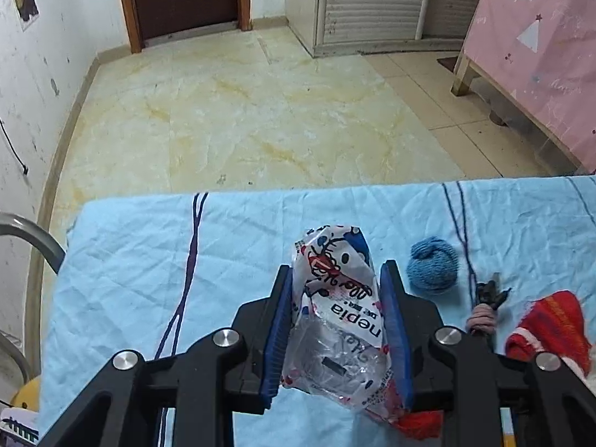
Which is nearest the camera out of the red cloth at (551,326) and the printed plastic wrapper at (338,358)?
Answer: The printed plastic wrapper
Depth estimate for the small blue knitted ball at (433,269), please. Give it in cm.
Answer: Approximately 20.3 centimetres
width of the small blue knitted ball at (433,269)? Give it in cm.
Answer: Approximately 3.3 centimetres
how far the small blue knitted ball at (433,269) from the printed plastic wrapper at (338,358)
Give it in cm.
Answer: Approximately 12.0 centimetres
